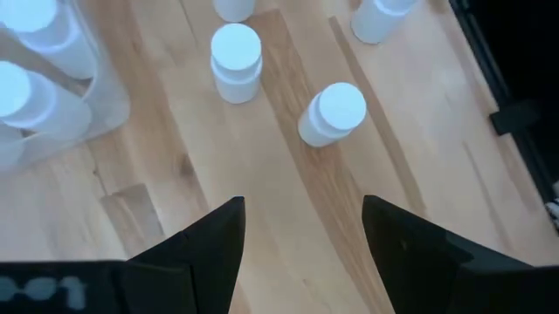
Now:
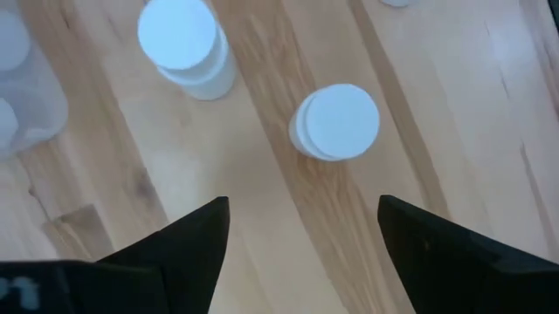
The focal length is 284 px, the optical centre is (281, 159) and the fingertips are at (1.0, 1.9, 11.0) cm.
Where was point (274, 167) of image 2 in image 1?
[287, 154]
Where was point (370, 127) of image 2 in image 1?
[361, 109]
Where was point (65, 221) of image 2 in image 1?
[120, 196]
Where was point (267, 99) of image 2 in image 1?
[281, 104]
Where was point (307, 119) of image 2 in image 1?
[319, 106]
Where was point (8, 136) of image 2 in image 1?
[82, 128]
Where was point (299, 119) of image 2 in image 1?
[311, 109]
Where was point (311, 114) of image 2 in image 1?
[321, 102]
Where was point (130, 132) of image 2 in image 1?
[178, 126]
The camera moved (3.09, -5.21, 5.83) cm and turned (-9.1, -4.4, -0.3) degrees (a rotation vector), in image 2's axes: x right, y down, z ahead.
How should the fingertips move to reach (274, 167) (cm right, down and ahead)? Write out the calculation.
Same point in image 1: (287, 154)
Lens distortion: small
Corrected for the turn = (287, 154) rotated by (9.1, 4.4, 0.3) degrees = (309, 108)
Parallax in y = 108 − 167 = -59 px
Pixels from centre = 108 − 159 = -51 px
Depth = (focal length × move down − pixels from centre × move ahead) / parallax = (284 × (-5.21) − (-51) × 5.83) / (-59) = (-1479.64 − (-297.33)) / (-59) = -1182.31 / (-59) = 20.0 cm
Right of the camera = (x − centre x) × depth / focal length = (274 − 281) × 20.0 / 284 = -0.5 cm
Down from the camera = (y − centre y) × depth / focal length = (167 − 159) × 20.0 / 284 = 0.6 cm
Offset = (right, down, depth) − fingertips = (-0.5, 0.6, 20.0) − (1.0, 1.9, 11.0) = (-1.5, -1.3, 9.0) cm
Between the fingers? no
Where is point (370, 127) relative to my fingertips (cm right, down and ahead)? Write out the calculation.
Same point in image 1: (361, 109)
Lens distortion: small
Corrected for the turn = (361, 109) rotated by (9.1, 4.4, 0.3) degrees = (390, 59)
Parallax in y = 59 − 127 = -68 px
Pixels from centre = 59 − 159 = -100 px
Depth = (focal length × move down − pixels from centre × move ahead) / parallax = (284 × (-5.21) − (-100) × 5.83) / (-68) = (-1479.64 − (-583)) / (-68) = -896.64 / (-68) = 13.2 cm
Right of the camera = (x − centre x) × depth / focal length = (370 − 281) × 13.2 / 284 = 4.1 cm
Down from the camera = (y − centre y) × depth / focal length = (127 − 159) × 13.2 / 284 = -1.5 cm
Offset = (right, down, depth) − fingertips = (4.1, -1.5, 13.2) − (1.0, 1.9, 11.0) = (3.1, -3.4, 2.2) cm
Between the fingers? no
